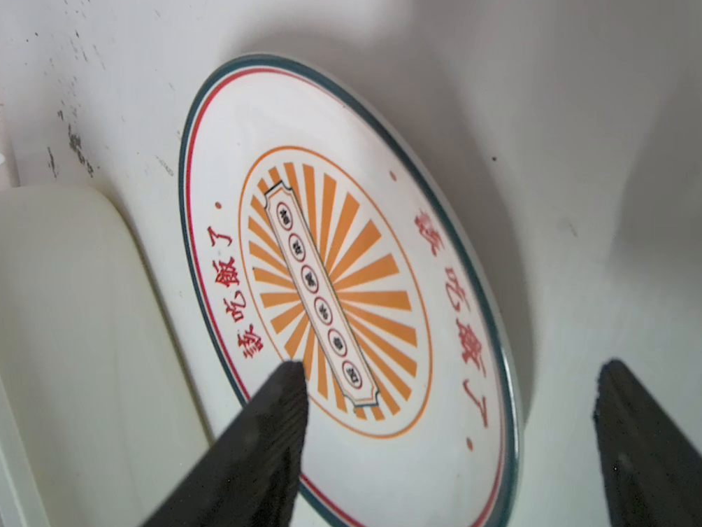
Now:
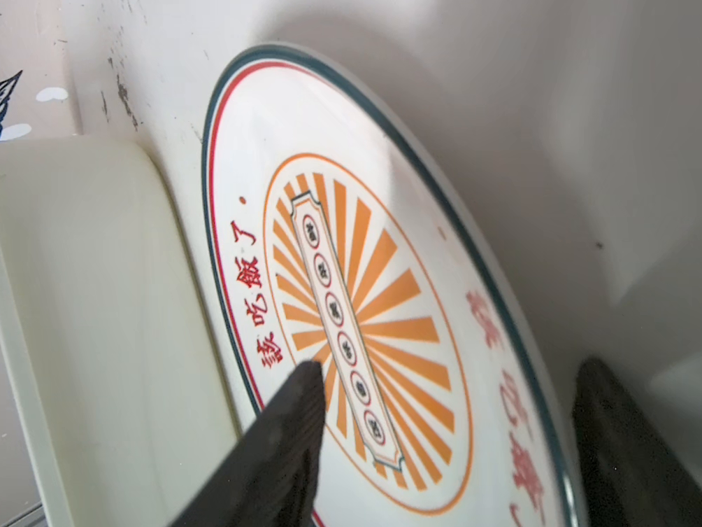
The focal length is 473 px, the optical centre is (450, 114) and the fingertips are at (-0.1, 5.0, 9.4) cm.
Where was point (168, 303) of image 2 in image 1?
[137, 332]
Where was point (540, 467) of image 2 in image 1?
[479, 331]
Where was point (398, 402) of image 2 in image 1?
[370, 340]
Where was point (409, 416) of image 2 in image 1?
[380, 348]
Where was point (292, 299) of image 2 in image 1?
[269, 286]
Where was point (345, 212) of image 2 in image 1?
[314, 189]
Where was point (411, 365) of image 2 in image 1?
[377, 301]
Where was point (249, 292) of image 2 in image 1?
[228, 291]
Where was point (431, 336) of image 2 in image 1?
[391, 269]
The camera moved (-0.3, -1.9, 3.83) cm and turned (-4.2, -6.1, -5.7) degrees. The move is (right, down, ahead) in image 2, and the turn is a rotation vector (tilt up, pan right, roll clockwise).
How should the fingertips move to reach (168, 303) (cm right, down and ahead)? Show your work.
Same point in image 1: (137, 332)
Lens distortion: small
Without the rotation = (137, 332) rotated by (4.2, 6.1, 5.7) degrees = (196, 253)
Shift in y = 253 - 303 = -50 px
Pixels from centre = 253 - 114 = 139 px
Depth = (focal length · move down - pixels from centre · move ahead) / shift = (473 · (-1.9) - 139 · 3.83) / (-50) = (-898.7 - 532.37) / (-50) = -1431.07 / (-50) = 28.6 cm
Right of the camera ≈ -17.2 cm
Down from the camera ≈ 10.7 cm
From the fingertips = (right, down, depth) - fingertips = (-17.2, 10.7, 28.6) - (-0.1, 5.0, 9.4) = (-17.1, 5.7, 19.2) cm
Between the fingers? no
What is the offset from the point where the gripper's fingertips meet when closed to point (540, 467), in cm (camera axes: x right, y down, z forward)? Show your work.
Same point in image 1: (479, 331)
Lens distortion: small
Without the rotation = (479, 331) rotated by (4.2, 6.1, 5.7) degrees = (509, 296)
Shift in y = 296 - 467 = -171 px
Pixels from centre = 296 - 114 = 182 px
Depth = (focal length · move down - pixels from centre · move ahead) / shift = (473 · (-1.9) - 182 · 3.83) / (-171) = (-898.7 - 697.06) / (-171) = -1595.76 / (-171) = 9.3 cm
Right of the camera ≈ 1.8 cm
Down from the camera ≈ 6.5 cm
From the fingertips = (right, down, depth) - fingertips = (1.8, 6.5, 9.3) - (-0.1, 5.0, 9.4) = (1.9, 1.5, -0.1) cm
Between the fingers? maybe
